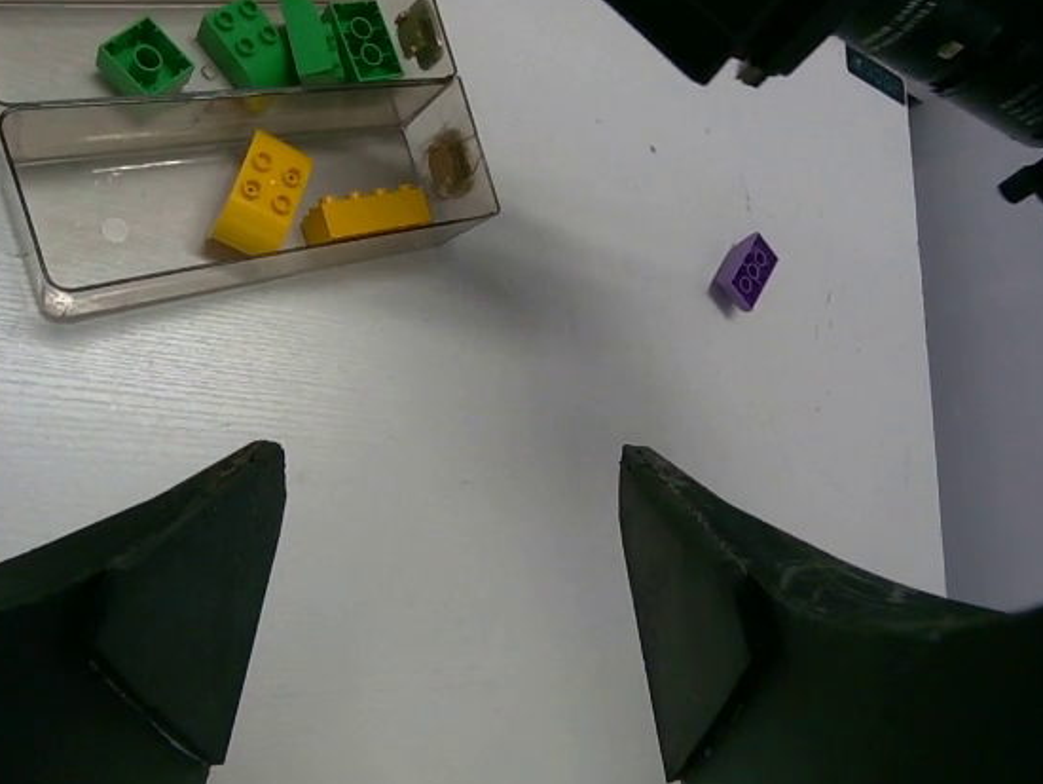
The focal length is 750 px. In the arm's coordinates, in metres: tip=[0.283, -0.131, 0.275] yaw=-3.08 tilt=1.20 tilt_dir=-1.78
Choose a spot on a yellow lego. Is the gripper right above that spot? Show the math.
Yellow lego: at (264, 200)
Spot straight below the gripper: (167, 513)
Offset right in the picture ≈ 0.021 m
Offset up in the picture ≈ 0.151 m
Picture right, in the arm's axes = (cos(yaw), sin(yaw)) = (cos(-3.08), sin(-3.08)) = (-0.998, -0.062)
Picture up, in the arm's axes = (-sin(yaw), cos(yaw)) = (0.062, -0.998)
Move = offset right × picture right + offset up × picture up = 0.021 × (-0.998, -0.062) + 0.151 × (0.062, -0.998) = (-0.012, -0.152) m
New position = tip + move = (0.283, -0.131) + (-0.012, -0.152) = (0.271, -0.283) m
Distance to move = √((-0.012)² + (-0.152)²) = 0.152 m
Lined up (within 0.02 m)? 0.152 ≥ 0.02, so no
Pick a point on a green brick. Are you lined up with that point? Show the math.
Green brick: at (237, 37)
Spot straight below the gripper: (167, 513)
Offset right in the picture ≈ 0.005 m
Offset up in the picture ≈ 0.246 m
Picture right, in the arm's axes = (cos(yaw), sin(yaw)) = (cos(-3.08), sin(-3.08)) = (-0.998, -0.062)
Picture up, in the arm's axes = (-sin(yaw), cos(yaw)) = (0.062, -0.998)
Move = offset right × picture right + offset up × picture up = 0.005 × (-0.998, -0.062) + 0.246 × (0.062, -0.998) = (0.010, -0.246) m
New position = tip + move = (0.283, -0.131) + (0.010, -0.246) = (0.293, -0.377) m
Distance to move = √(0.010² + (-0.246)²) = 0.246 m
Lined up (within 0.02 m)? 0.246 ≥ 0.02, so no
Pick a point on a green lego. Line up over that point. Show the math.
Green lego: at (357, 23)
Spot straight below the gripper: (167, 513)
Offset right in the picture ≈ 0.070 m
Offset up in the picture ≈ 0.280 m
Picture right, in the arm's axes = (cos(yaw), sin(yaw)) = (cos(-3.08), sin(-3.08)) = (-0.998, -0.062)
Picture up, in the arm's axes = (-sin(yaw), cos(yaw)) = (0.062, -0.998)
Move = offset right × picture right + offset up × picture up = 0.070 × (-0.998, -0.062) + 0.280 × (0.062, -0.998) = (-0.053, -0.284) m
New position = tip + move = (0.283, -0.131) + (-0.053, -0.284) = (0.230, -0.415) m
Distance to move = √((-0.053)² + (-0.284)²) = 0.289 m
Lined up before the move (within 0.02 m)? 0.289 ≥ 0.02, so no
